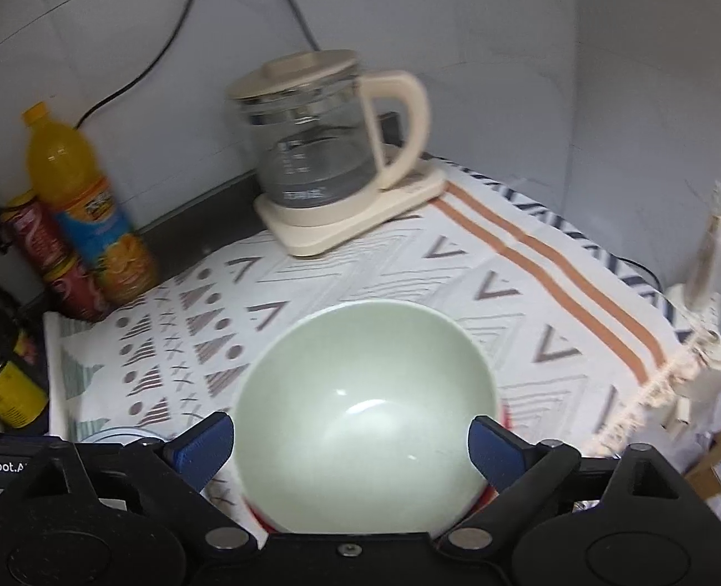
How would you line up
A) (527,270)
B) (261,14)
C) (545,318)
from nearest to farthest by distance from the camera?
(545,318) → (527,270) → (261,14)

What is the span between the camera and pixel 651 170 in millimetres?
780

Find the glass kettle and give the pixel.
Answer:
[316, 143]

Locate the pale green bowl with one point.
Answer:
[364,415]

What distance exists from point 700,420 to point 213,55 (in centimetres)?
109.7

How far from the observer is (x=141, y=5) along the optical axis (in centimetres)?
36.0

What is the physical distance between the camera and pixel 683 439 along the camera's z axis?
63.2 centimetres

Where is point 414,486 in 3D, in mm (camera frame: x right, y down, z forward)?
(36, 124, 245)

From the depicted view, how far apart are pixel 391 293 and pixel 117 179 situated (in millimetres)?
396

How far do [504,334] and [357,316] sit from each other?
161 mm

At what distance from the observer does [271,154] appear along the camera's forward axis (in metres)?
0.417

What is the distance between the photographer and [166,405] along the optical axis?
364 millimetres

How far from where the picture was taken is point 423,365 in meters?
0.265

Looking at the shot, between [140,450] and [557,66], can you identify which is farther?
[557,66]

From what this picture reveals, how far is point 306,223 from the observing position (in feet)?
1.561

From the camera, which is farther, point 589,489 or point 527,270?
point 527,270

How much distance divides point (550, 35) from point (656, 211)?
48.6 centimetres

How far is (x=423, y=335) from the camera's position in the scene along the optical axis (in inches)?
10.06

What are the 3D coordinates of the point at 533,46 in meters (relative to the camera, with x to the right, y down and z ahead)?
(0.368, -0.530, 0.715)
